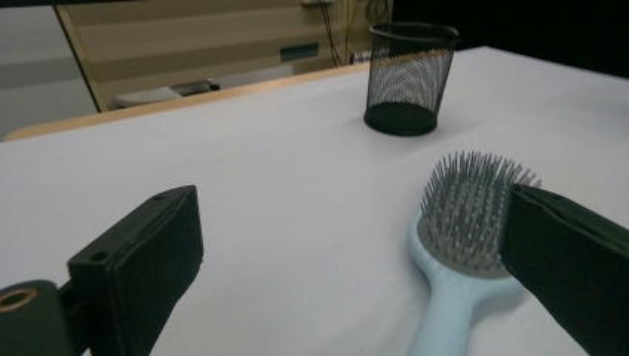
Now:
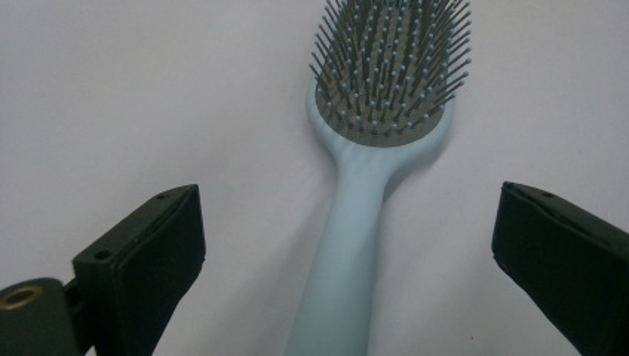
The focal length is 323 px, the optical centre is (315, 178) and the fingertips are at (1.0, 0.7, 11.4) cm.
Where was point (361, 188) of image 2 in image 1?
[452, 305]
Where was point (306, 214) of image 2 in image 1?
[396, 321]
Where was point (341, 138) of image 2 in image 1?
[437, 262]
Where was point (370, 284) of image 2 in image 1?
out of view
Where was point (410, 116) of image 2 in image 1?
[496, 257]
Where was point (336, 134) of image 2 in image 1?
[432, 258]
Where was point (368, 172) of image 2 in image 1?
[459, 293]
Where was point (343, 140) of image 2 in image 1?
[438, 264]
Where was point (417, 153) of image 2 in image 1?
[501, 290]
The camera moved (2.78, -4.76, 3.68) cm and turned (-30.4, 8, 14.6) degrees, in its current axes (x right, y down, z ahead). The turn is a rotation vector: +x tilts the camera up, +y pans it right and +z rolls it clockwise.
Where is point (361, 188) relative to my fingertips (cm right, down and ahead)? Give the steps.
Match in image 1: (452, 305)
Lens distortion: small
Without the rotation = (452, 305) rotated by (30.4, -8, -14.6) degrees = (401, 97)
Parallax in y = 97 - 188 = -91 px
Pixels from centre = 97 - 178 = -81 px
Depth = (focal length · move down - pixels from centre · move ahead) / parallax = (323 · (-4.76) - (-81) · 3.68) / (-91) = (-1537.48 - (-298.08)) / (-91) = -1239.4 / (-91) = 13.6 cm
Right of the camera = (x - centre x) · depth / focal length = (361 - 315) · 13.6 / 323 = 1.9 cm
Down from the camera = (y - centre y) · depth / focal length = (188 - 178) · 13.6 / 323 = 0.4 cm
From the fingertips = (right, down, depth) - fingertips = (1.9, 0.4, 13.6) - (1.0, 0.7, 11.4) = (0.9, -0.3, 2.2) cm
Would the fingertips close on that exact spot? no
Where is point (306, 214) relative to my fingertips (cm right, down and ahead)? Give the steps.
Match in image 1: (396, 321)
Lens distortion: small
Without the rotation = (396, 321) rotated by (30.4, -8, -14.6) degrees = (354, 124)
Parallax in y = 124 - 214 = -90 px
Pixels from centre = 124 - 178 = -54 px
Depth = (focal length · move down - pixels from centre · move ahead) / parallax = (323 · (-4.76) - (-54) · 3.68) / (-90) = (-1537.48 - (-198.72)) / (-90) = -1338.76 / (-90) = 14.9 cm
Right of the camera = (x - centre x) · depth / focal length = (306 - 315) · 14.9 / 323 = -0.4 cm
Down from the camera = (y - centre y) · depth / focal length = (214 - 178) · 14.9 / 323 = 1.7 cm
From the fingertips = (right, down, depth) - fingertips = (-0.4, 1.7, 14.9) - (1.0, 0.7, 11.4) = (-1.4, 1.0, 3.5) cm
Would the fingertips close on that exact spot? no
